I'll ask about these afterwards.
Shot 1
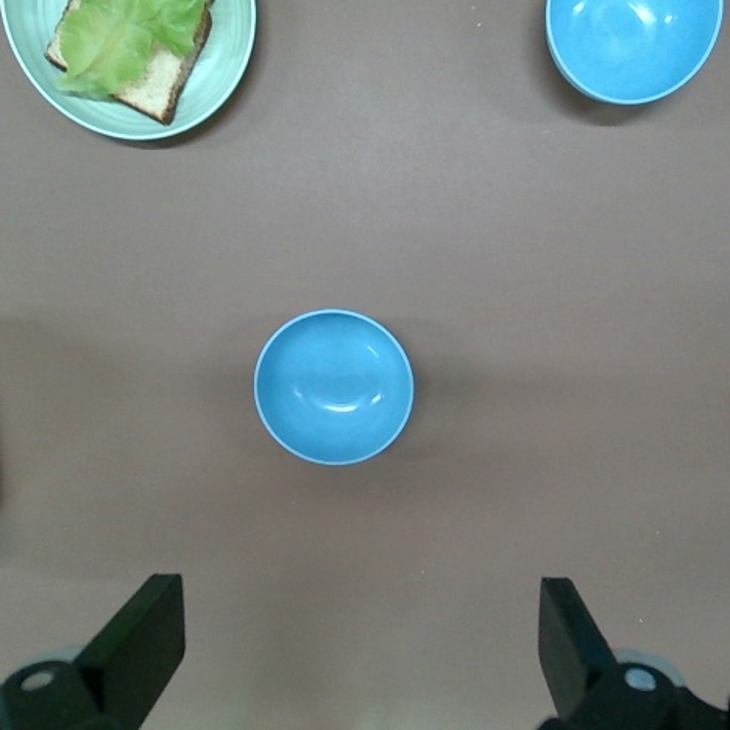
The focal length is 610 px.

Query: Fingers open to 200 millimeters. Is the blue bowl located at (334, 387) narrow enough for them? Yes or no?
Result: Yes
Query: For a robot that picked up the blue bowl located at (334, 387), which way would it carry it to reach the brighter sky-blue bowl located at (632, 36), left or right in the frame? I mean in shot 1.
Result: right
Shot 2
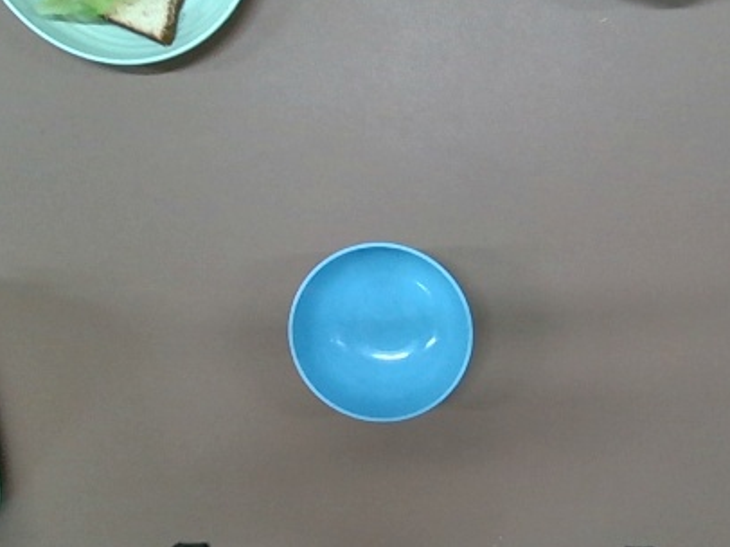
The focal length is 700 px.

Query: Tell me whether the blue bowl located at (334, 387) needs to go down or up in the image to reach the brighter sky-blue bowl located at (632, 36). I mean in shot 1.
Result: up
